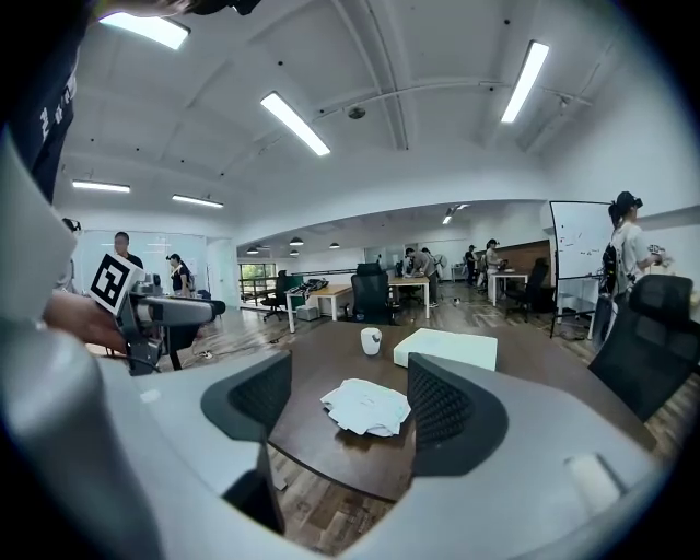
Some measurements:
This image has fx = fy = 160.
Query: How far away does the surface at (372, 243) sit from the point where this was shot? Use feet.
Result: 17.8 ft.
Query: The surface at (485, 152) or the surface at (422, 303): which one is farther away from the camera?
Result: The surface at (422, 303).
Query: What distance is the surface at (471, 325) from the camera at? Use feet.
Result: 7.6 ft.
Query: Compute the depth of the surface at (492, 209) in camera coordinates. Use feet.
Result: 13.1 ft.
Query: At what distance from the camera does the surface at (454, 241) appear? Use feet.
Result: 15.4 ft.
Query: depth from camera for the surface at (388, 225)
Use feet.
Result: 17.1 ft.
